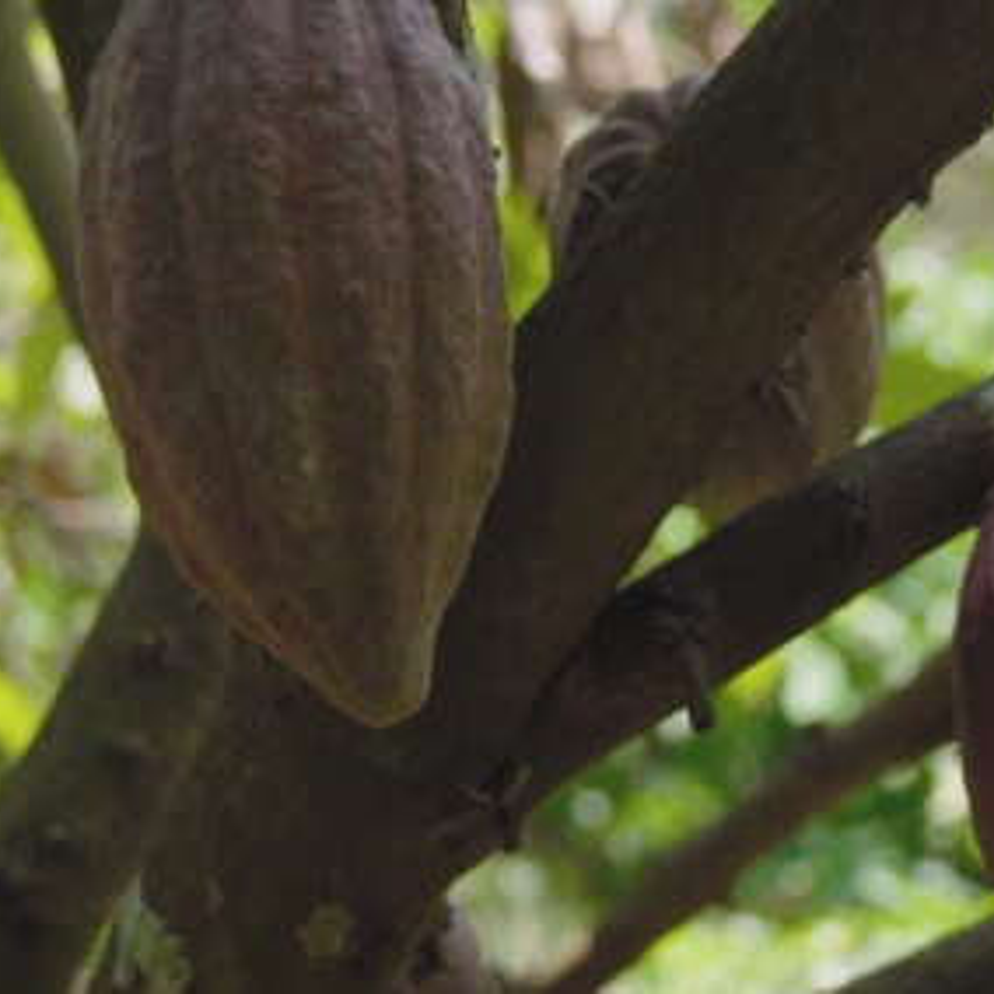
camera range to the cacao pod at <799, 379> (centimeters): 125.5
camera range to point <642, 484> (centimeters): 110.5
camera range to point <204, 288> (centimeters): 96.6
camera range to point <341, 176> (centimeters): 98.0
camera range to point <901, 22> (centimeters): 107.6
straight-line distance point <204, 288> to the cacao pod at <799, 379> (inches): 13.5
